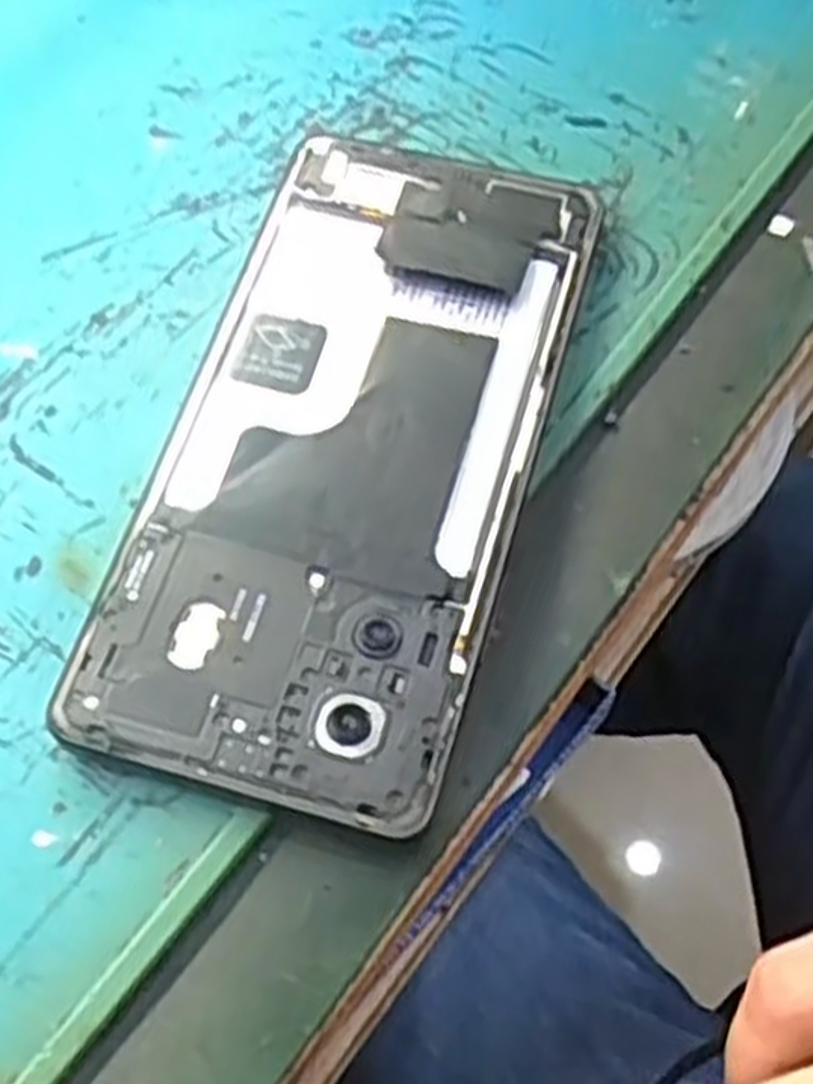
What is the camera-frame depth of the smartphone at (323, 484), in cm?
25.0
